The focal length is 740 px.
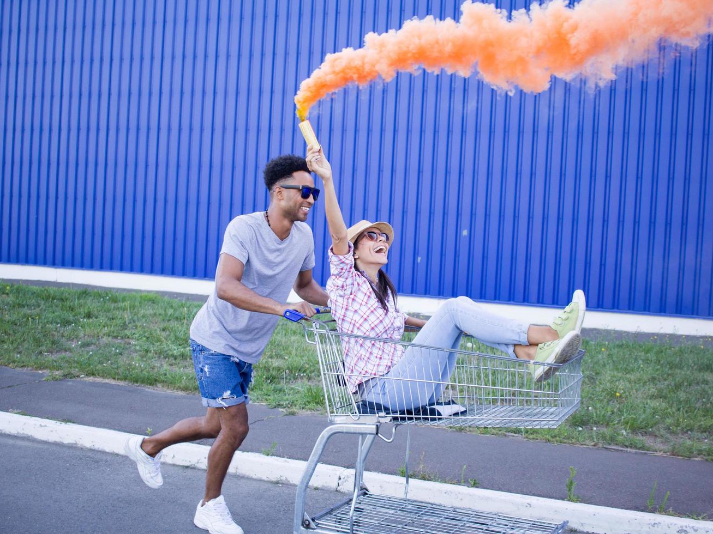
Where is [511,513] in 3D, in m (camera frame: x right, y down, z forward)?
(0.96, 1.52, 4.56)

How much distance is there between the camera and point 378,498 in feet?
14.1

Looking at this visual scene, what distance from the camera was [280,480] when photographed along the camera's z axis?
17.0 ft

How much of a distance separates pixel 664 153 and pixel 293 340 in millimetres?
6325

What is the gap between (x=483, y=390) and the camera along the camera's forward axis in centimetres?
374

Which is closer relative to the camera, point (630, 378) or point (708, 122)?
point (630, 378)

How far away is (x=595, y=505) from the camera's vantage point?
4497 mm

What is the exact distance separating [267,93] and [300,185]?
32.2ft

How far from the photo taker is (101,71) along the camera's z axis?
48.5ft

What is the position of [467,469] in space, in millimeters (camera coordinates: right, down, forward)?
(781, 1422, 5184)

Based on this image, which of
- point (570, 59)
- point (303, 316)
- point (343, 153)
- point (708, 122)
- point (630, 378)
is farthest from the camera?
point (343, 153)

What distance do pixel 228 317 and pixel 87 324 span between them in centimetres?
639

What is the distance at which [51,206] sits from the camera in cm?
1526

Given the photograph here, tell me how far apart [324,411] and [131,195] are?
9.30 metres

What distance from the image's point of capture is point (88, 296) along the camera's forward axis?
11.8 m

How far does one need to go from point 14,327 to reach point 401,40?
265 inches

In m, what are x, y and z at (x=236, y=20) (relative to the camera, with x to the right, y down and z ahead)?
(-2.19, -4.50, 13.54)

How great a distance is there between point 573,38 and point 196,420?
398 cm

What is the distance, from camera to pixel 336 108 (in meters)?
12.9

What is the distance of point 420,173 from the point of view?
487 inches

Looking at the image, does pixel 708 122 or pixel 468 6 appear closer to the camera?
pixel 468 6

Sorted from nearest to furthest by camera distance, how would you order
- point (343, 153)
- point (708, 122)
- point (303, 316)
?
point (303, 316) → point (708, 122) → point (343, 153)

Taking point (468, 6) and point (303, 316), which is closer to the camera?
point (303, 316)
